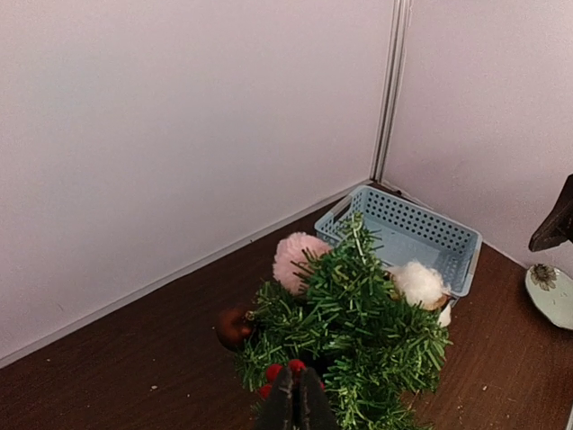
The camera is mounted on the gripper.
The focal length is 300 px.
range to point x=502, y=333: 43.0 cm
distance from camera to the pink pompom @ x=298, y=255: 22.3 cm
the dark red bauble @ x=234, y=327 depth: 26.0 cm
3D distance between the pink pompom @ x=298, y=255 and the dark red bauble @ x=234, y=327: 9.8 cm
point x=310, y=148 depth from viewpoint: 67.8 cm
